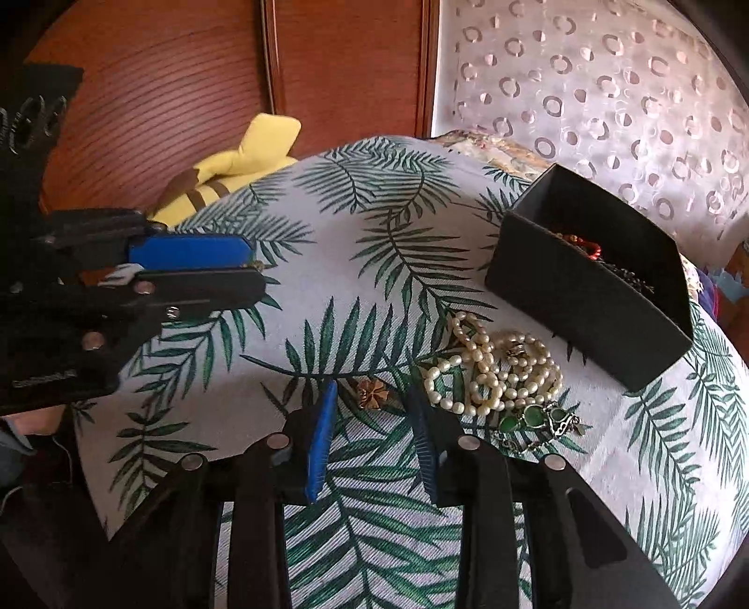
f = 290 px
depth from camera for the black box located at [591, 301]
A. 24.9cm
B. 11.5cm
B
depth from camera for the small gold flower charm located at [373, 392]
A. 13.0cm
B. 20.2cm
A
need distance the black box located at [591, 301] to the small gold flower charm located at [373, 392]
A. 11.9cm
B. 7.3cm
A
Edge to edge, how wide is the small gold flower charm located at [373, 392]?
1.4cm
